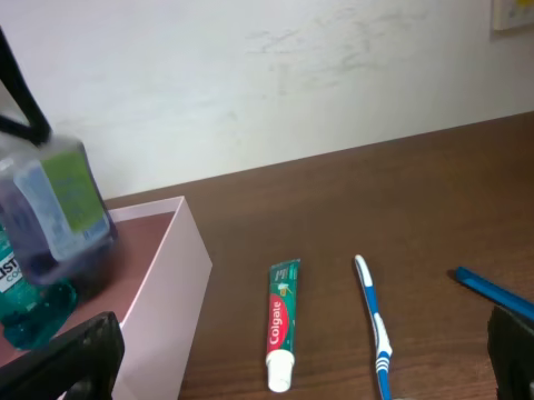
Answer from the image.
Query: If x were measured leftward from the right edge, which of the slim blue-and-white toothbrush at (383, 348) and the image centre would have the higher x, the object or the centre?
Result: the centre
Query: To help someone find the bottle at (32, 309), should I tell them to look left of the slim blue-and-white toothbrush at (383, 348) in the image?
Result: yes
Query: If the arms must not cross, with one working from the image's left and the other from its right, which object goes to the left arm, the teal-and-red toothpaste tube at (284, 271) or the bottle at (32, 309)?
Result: the bottle
